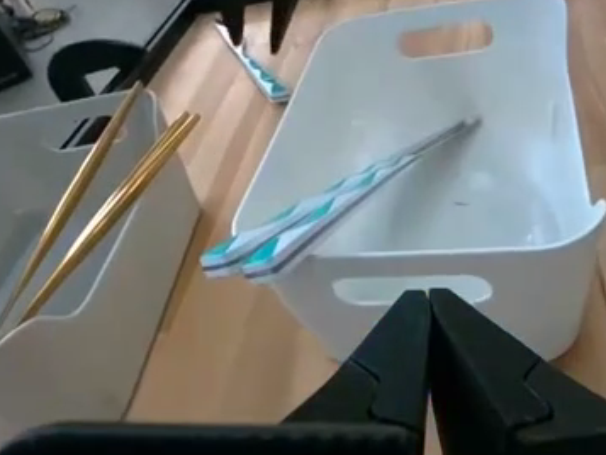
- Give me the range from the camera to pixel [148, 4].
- approximately 3644 millimeters
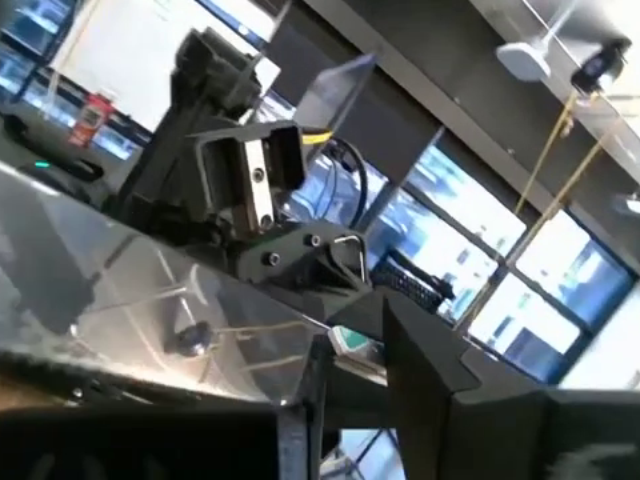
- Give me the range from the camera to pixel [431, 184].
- approximately 3138 millimeters
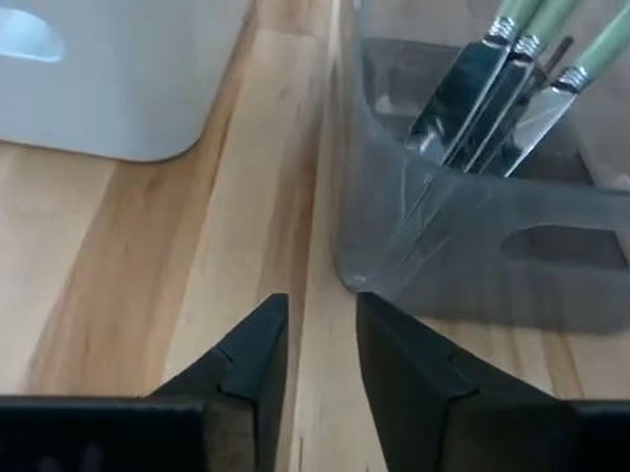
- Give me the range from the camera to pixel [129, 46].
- approximately 128 millimeters
